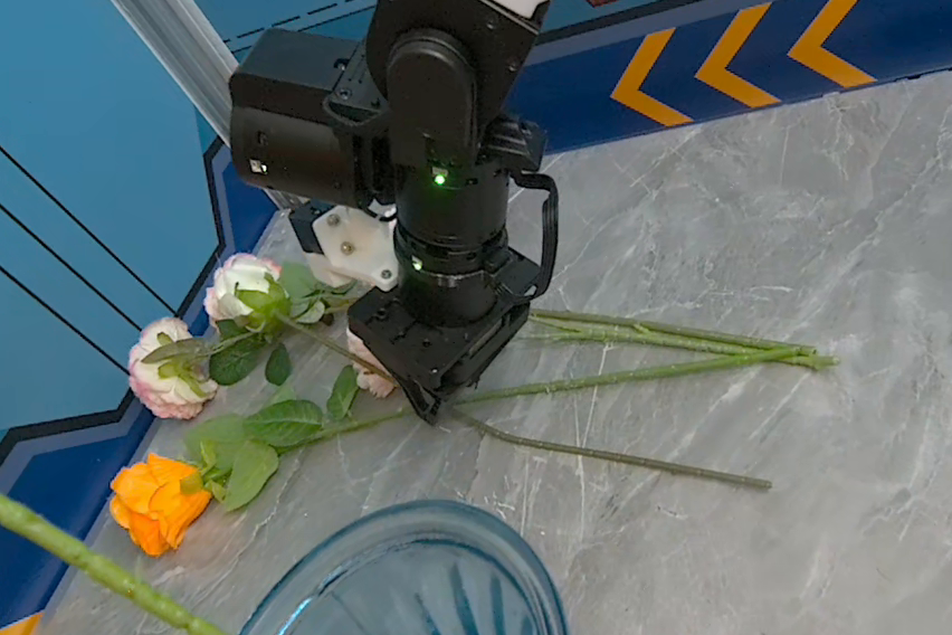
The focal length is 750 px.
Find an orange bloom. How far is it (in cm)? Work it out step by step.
Location: (151, 502)
Endpoints: (127, 467), (188, 528)
Apparent span = sqrt((188 - 127)**2 + (528 - 467)**2) = 86 px
Actual span ~ 5.8 cm
Distance = focal length * actual span / apparent span = 750 * 5.8 / 86 = 50.6 cm
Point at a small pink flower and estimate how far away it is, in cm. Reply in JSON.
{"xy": [181, 390], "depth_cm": 61.7}
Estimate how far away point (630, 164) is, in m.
0.638
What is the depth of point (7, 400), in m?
0.582
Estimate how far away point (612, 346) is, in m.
0.518
